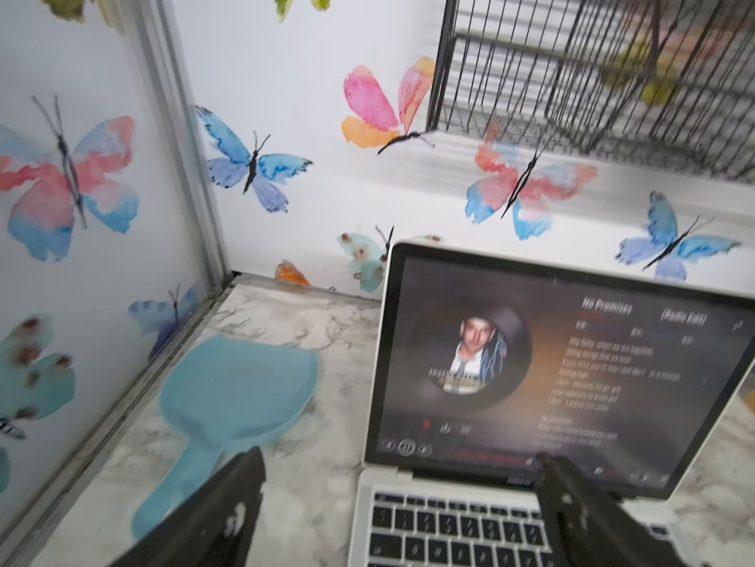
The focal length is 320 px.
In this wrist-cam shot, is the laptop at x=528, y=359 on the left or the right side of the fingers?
Right
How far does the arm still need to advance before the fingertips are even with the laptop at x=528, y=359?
About 5.8 in
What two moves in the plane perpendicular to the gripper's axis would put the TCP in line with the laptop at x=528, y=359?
4.2 in to the right / 3.1 in down
